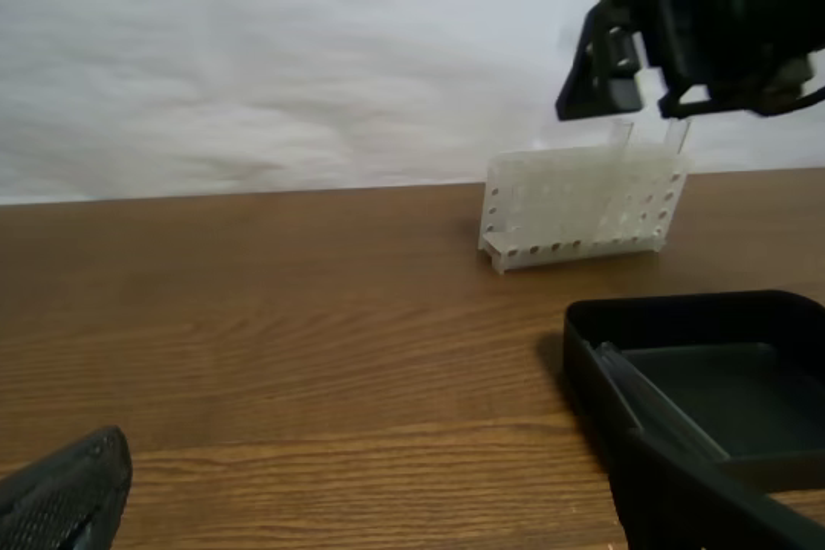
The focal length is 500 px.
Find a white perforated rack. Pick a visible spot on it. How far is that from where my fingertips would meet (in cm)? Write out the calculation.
Where the fingertips would meet: at (369, 458), depth: about 9.7 cm
White perforated rack: at (579, 203), depth: about 44.1 cm
Forward = object depth - fingertip depth = 44.1 - 9.7 = 34.4 cm
Right of the fingertips: about 18.9 cm
Down from the fingertips: about -10.1 cm
Total distance = sqrt(forward^2 + right^2 + down^2) = sqrt(34.4^2 + 18.9^2 + (-10.1)^2) = 40.5 cm
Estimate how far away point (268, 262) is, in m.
0.48
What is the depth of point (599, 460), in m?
0.29
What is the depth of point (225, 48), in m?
0.53
